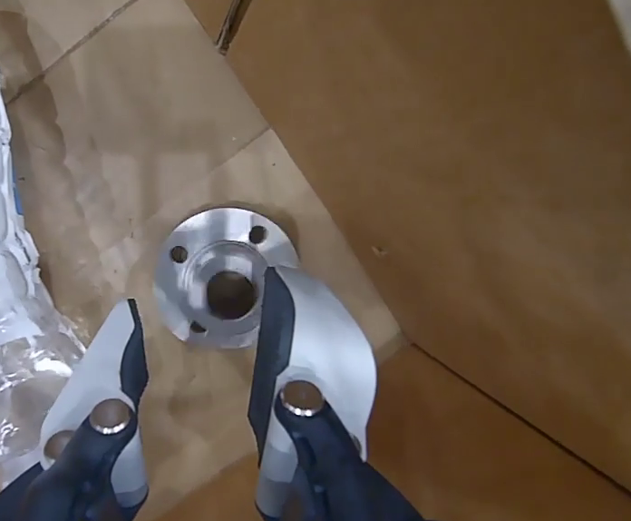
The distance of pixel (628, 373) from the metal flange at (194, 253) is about 13 centimeters.
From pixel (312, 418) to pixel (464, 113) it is 6 centimeters.
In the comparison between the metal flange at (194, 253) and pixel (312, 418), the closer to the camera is pixel (312, 418).
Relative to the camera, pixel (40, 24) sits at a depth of 14 centimeters.
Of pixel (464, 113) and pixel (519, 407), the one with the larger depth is pixel (519, 407).
